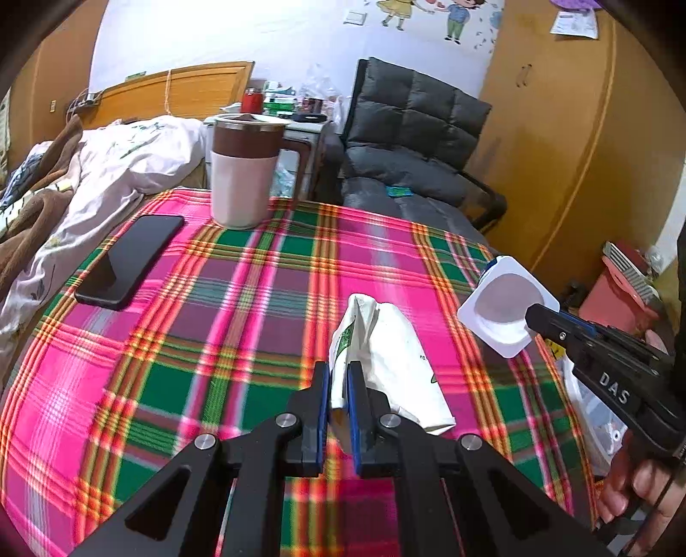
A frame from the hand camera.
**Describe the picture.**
A two-fingered gripper reaches toward a crumpled white cloth on a table with a colourful plaid cover, with a bed, a padded chair and wooden cupboards behind.

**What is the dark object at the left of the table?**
a black phone

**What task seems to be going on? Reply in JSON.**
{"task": "pick up the white cloth from the table"}

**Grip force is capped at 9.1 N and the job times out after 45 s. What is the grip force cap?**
9.1 N

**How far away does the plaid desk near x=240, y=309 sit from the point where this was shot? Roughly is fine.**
The depth of the plaid desk near x=240, y=309 is 21 centimeters.

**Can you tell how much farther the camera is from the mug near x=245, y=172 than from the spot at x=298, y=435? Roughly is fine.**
Behind the spot at x=298, y=435, at a greater camera distance, sits the mug near x=245, y=172, by 17 centimeters.

